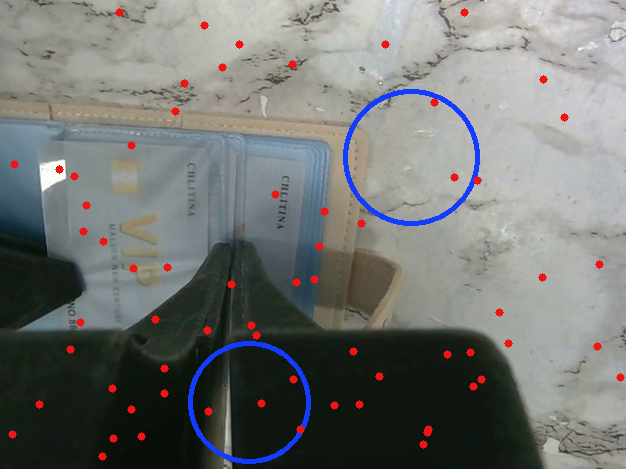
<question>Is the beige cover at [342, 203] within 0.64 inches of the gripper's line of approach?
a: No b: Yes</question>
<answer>a</answer>
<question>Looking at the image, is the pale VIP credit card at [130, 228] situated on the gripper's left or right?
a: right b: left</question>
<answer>b</answer>
